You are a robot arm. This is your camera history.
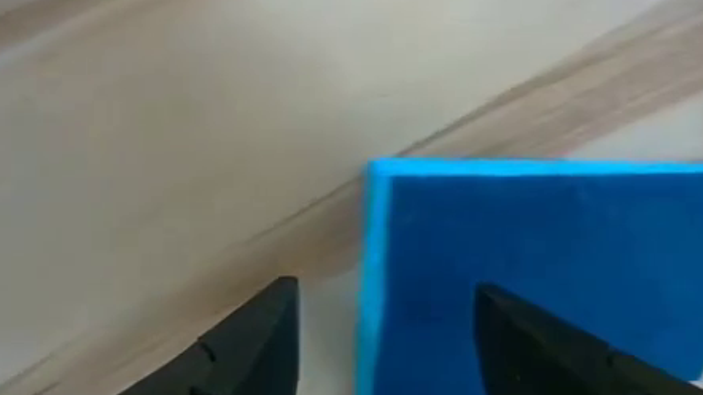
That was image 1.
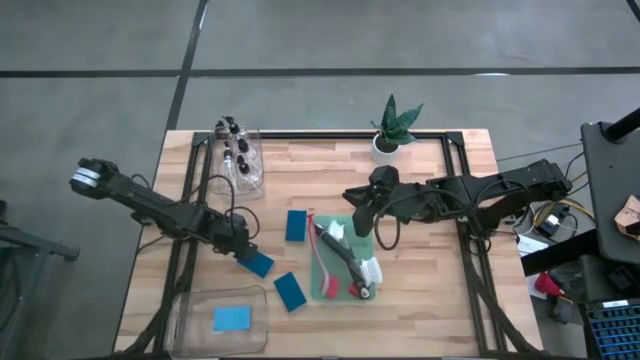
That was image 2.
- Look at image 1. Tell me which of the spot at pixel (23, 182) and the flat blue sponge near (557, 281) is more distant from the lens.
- The flat blue sponge near (557, 281)
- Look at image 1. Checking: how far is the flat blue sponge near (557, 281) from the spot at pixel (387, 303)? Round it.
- 4 cm
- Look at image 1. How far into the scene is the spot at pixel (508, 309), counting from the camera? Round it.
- 9 cm
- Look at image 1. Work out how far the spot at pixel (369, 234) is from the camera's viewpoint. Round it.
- 11 cm
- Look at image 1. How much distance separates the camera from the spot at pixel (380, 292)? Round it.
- 10 cm
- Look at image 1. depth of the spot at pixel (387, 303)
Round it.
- 10 cm
